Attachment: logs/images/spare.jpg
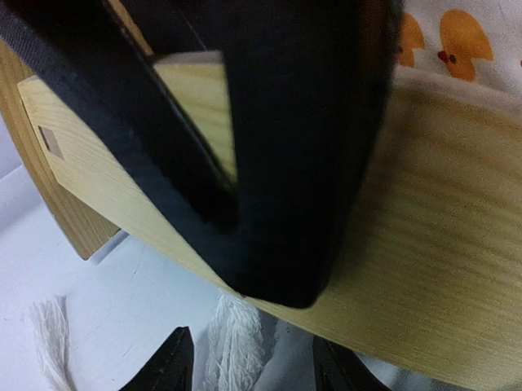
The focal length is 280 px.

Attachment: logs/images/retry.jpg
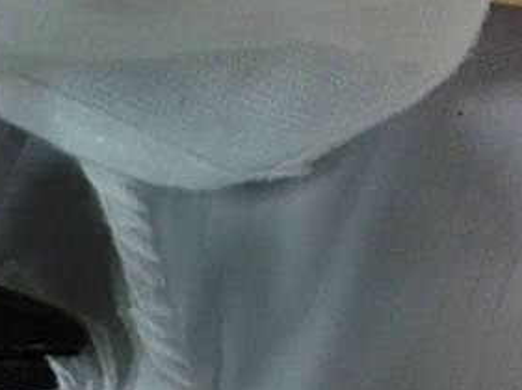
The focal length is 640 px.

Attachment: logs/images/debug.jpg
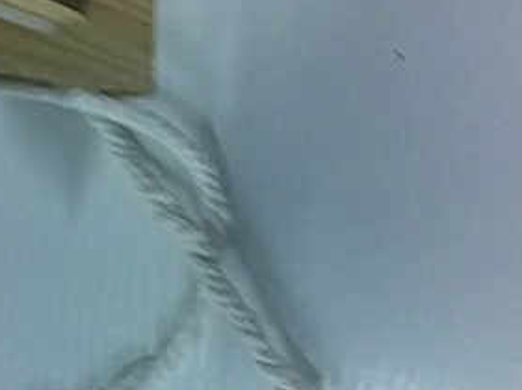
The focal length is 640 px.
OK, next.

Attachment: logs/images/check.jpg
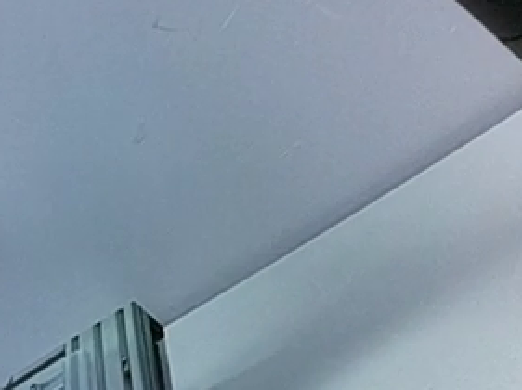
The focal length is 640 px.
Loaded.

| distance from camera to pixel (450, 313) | 43.5 centimetres |
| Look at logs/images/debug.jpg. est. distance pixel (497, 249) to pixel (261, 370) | 7.4 centimetres |
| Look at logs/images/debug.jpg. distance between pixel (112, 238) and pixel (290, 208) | 5.6 centimetres |
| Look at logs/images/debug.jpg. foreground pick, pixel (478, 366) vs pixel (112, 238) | pixel (478, 366) |
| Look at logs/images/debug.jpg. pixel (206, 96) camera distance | 18.0 centimetres |
